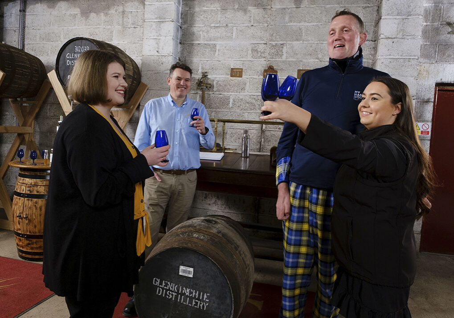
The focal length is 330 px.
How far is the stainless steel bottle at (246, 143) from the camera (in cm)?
344.7
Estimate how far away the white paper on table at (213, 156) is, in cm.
325.4
